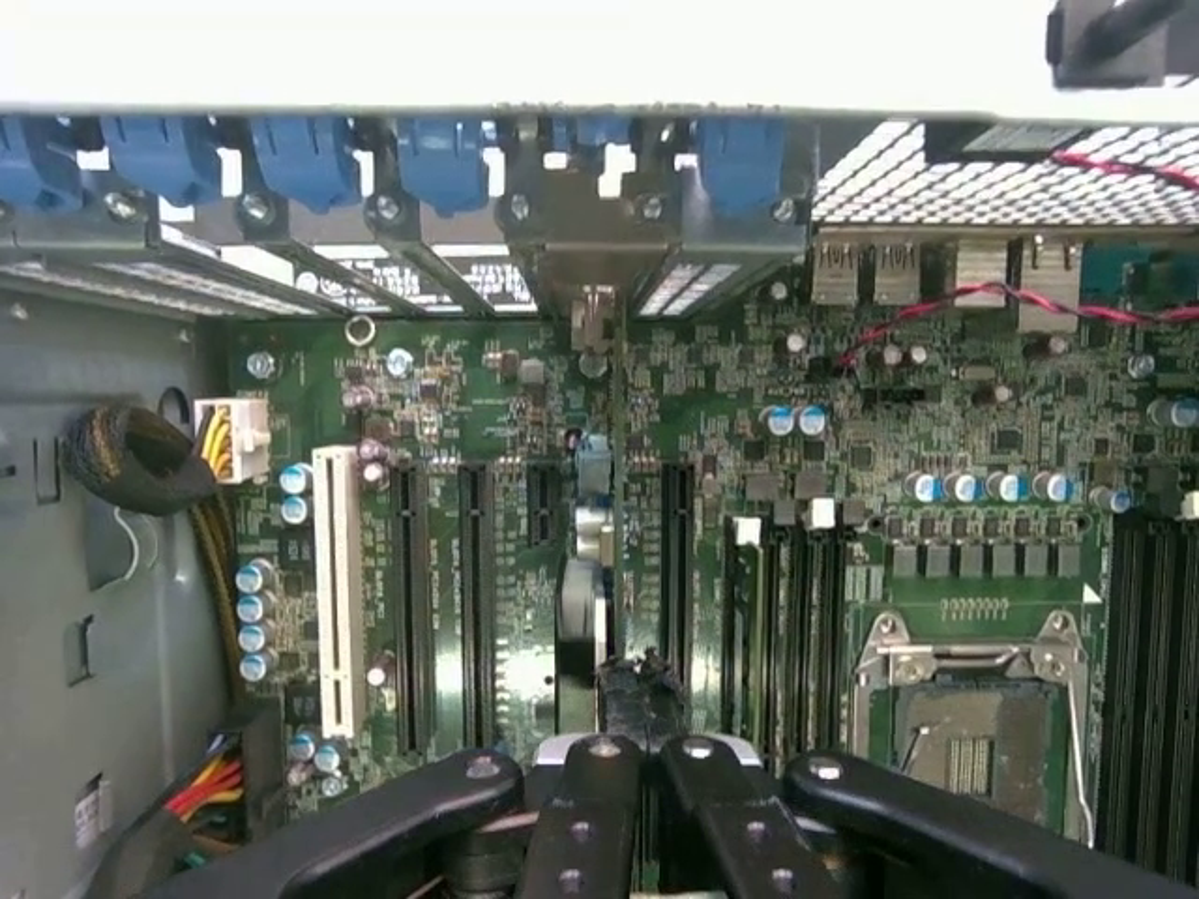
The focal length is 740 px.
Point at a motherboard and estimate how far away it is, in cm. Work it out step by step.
Position in the image: (858, 538)
Edges: (238, 518), (1118, 548)
Span in the image = sqrt((1118 - 238)^2 + (548 - 518)^2) = 881 px
Actual span: about 27.6 cm
Depth = focal length * actual span / span in the image = 740 * 27.6 / 881 = 23.2 cm
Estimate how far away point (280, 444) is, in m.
0.223
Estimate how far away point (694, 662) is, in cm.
23.1
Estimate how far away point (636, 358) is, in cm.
22.4
